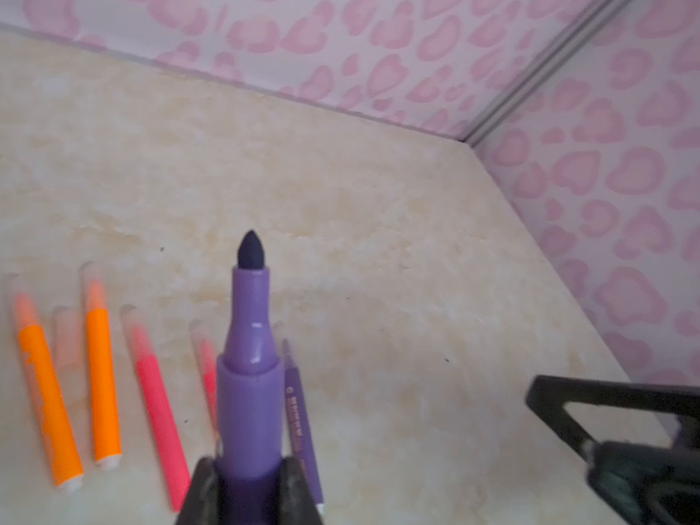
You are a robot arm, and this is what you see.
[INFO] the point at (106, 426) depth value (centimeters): 22.2
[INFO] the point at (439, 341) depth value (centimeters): 49.6
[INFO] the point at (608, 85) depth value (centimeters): 79.1
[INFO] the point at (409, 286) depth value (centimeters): 51.8
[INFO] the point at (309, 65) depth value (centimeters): 60.3
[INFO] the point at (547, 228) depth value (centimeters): 86.0
